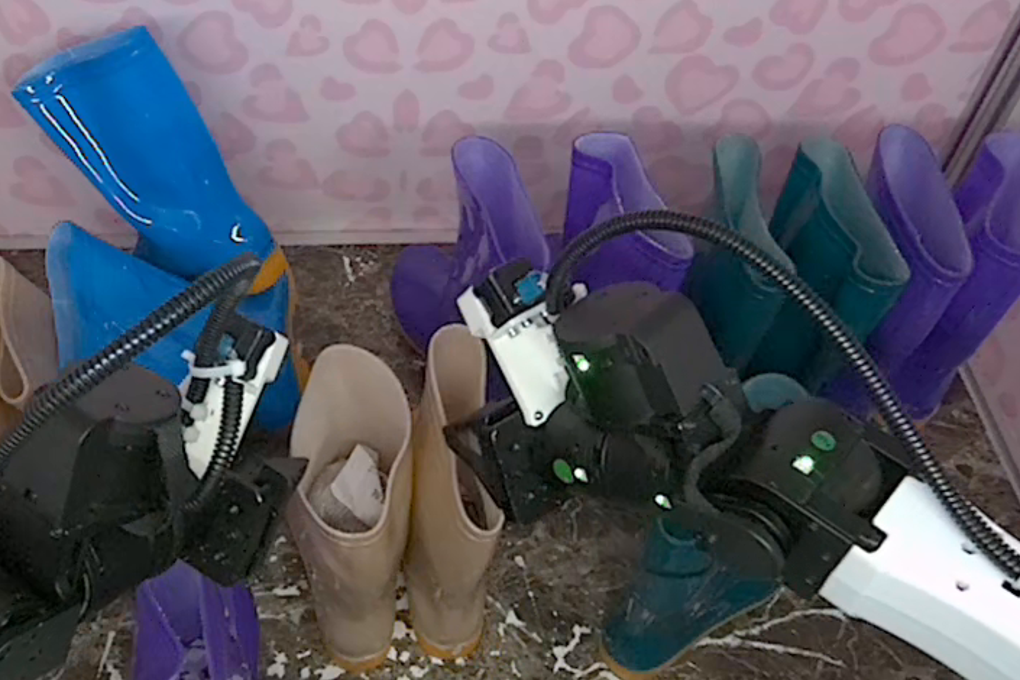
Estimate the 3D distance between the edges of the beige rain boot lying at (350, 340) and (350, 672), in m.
0.29
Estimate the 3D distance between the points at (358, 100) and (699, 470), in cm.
70.2
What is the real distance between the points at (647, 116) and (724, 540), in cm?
73.3
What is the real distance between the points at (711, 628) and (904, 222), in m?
0.37
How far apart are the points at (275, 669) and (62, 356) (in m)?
0.32
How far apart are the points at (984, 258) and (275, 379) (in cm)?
60.6
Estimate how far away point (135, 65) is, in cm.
92.5
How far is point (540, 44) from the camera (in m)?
1.09
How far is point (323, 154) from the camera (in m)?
1.18
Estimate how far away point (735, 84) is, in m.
1.12
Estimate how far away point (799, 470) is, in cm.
49.3
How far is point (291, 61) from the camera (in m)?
1.09
